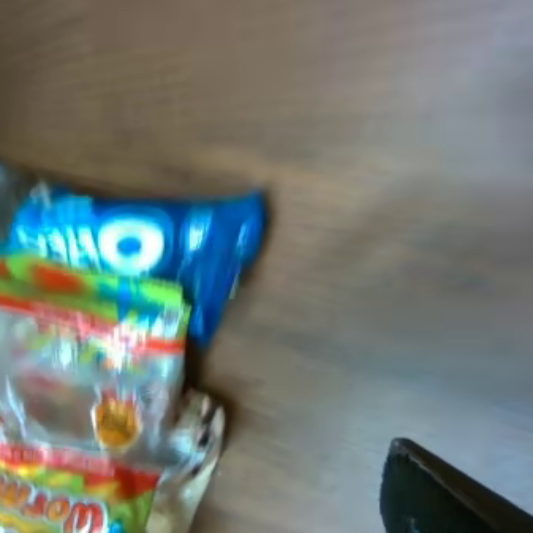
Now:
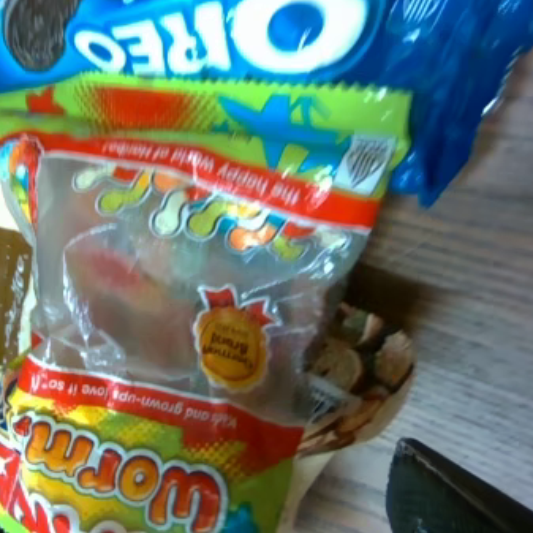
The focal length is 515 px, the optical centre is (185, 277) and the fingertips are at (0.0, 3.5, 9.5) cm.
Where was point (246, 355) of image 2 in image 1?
[125, 428]
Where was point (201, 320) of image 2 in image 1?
[96, 408]
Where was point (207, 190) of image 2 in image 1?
[87, 337]
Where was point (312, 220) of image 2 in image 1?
[146, 352]
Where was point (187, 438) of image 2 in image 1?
[87, 482]
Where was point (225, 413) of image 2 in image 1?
[109, 465]
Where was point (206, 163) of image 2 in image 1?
[86, 321]
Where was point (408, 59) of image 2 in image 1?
[190, 266]
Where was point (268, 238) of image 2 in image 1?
[123, 362]
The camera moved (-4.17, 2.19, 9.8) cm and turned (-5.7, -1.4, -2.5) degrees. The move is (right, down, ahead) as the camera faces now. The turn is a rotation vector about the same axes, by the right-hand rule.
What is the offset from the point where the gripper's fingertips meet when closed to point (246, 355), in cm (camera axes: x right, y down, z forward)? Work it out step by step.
Same point in image 1: (125, 428)
Lens distortion: small
With the camera's turn undone = (125, 428) rotated by (5.7, 1.4, 2.5) degrees = (134, 371)
Parallax in x = 134 − 246 = -112 px
Pixels from centre = 134 − 185 = -51 px
Depth = (focal length × move right − pixels from centre × move ahead) / parallax = (515 × (-4.17) − (-51) × 9.8) / (-112) = (-2147.55 − (-499.8)) / (-112) = -1647.75 / (-112) = 14.7 cm
Right of the camera = (x − centre x) × depth / focal length = (246 − 185) × 14.7 / 515 = 1.7 cm
Down from the camera = (y − centre y) × depth / focal length = (355 − 277) × 14.7 / 515 = 2.2 cm
From the fingertips = (right, down, depth) − fingertips = (1.7, 2.2, 14.7) − (0.0, 3.5, 9.5) = (1.7, -1.3, 5.2) cm
If I closed now, would that point be between the fingertips? no
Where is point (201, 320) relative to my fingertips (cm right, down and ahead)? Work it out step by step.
Same point in image 1: (96, 408)
Lens distortion: small
With the camera's turn undone = (96, 408) rotated by (5.7, 1.4, 2.5) degrees = (106, 351)
Parallax in x = 106 − 201 = -95 px
Pixels from centre = 106 − 185 = -79 px
Depth = (focal length × move right − pixels from centre × move ahead) / parallax = (515 × (-4.17) − (-79) × 9.8) / (-95) = (-2147.55 − (-774.2)) / (-95) = -1373.35 / (-95) = 14.5 cm
Right of the camera = (x − centre x) × depth / focal length = (201 − 185) × 14.5 / 515 = 0.5 cm
Down from the camera = (y − centre y) × depth / focal length = (320 − 277) × 14.5 / 515 = 1.2 cm
From the fingertips = (right, down, depth) − fingertips = (0.5, 1.2, 14.5) − (0.0, 3.5, 9.5) = (0.5, -2.3, 5.0) cm
If I closed now, would that point be between the fingertips? no
